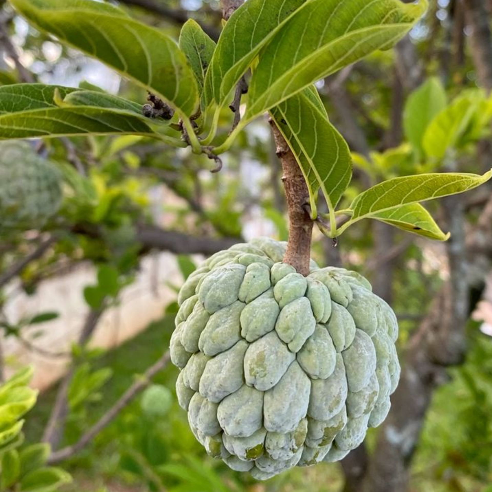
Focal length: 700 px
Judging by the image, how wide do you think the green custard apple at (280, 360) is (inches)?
3.1 inches
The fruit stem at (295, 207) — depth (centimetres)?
24.6 centimetres
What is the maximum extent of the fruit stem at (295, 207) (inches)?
2.2 inches
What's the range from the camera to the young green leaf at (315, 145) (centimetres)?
23.3 centimetres
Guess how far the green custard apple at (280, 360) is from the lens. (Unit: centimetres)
23.4 centimetres
